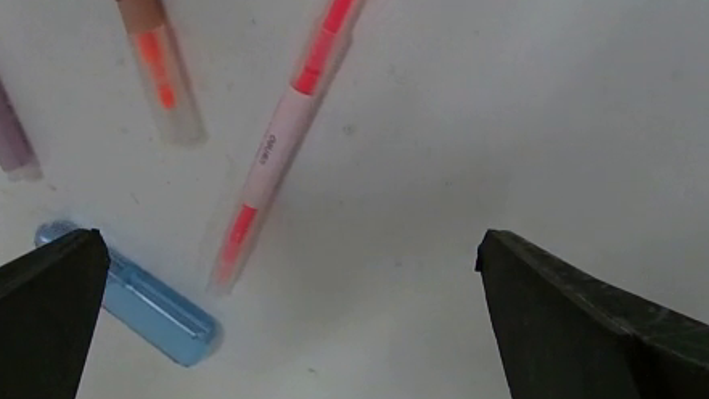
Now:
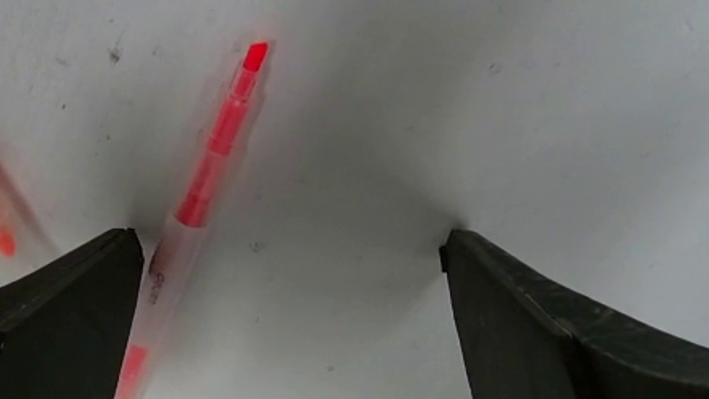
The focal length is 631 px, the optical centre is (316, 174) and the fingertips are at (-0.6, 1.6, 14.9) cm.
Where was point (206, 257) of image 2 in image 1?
[309, 131]
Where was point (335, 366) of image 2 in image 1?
[400, 259]
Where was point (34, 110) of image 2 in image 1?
out of view
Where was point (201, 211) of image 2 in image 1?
[311, 81]
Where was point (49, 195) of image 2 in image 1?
[204, 65]
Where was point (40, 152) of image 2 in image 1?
[205, 29]
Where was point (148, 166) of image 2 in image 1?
[278, 45]
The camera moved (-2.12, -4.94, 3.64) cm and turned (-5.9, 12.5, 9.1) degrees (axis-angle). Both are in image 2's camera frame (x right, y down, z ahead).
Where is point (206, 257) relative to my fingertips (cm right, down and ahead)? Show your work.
Match in image 1: (309, 131)
Lens distortion: small
Corrected for the turn = (309, 131) rotated by (5.9, -12.5, -9.1) degrees = (156, 76)
Shift in y = 76 - 257 = -181 px
Pixels from centre = 76 - 174 = -98 px
Depth = (focal length · move down - pixels from centre · move ahead) / shift = (631 · (-4.94) - (-98) · 3.64) / (-181) = (-3117.14 - (-356.72)) / (-181) = -2760.42 / (-181) = 15.3 cm
Right of the camera = (x - centre x) · depth / focal length = (206 - 316) · 15.3 / 631 = -2.7 cm
Down from the camera = (y - centre y) · depth / focal length = (257 - 174) · 15.3 / 631 = 2.0 cm
From the fingertips = (right, down, depth) - fingertips = (-2.7, 2.0, 15.3) - (-0.6, 1.6, 14.9) = (-2.1, 0.4, 0.4) cm
Would the fingertips close on that exact spot? maybe
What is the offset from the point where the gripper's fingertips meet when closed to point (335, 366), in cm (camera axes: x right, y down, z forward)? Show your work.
Match in image 1: (400, 259)
Lens distortion: small
Corrected for the turn = (400, 259) rotated by (5.9, -12.5, -9.1) degrees = (269, 190)
Shift in y = 190 - 366 = -176 px
Pixels from centre = 190 - 174 = 16 px
Depth = (focal length · move down - pixels from centre · move ahead) / shift = (631 · (-4.94) - 16 · 3.64) / (-176) = (-3117.14 - 58.24) / (-176) = -3175.38 / (-176) = 18.0 cm
Right of the camera = (x - centre x) · depth / focal length = (335 - 316) · 18.0 / 631 = 0.5 cm
Down from the camera = (y - centre y) · depth / focal length = (366 - 174) · 18.0 / 631 = 5.5 cm
From the fingertips = (right, down, depth) - fingertips = (0.5, 5.5, 18.0) - (-0.6, 1.6, 14.9) = (1.1, 3.9, 3.1) cm
Would the fingertips close on that exact spot? no
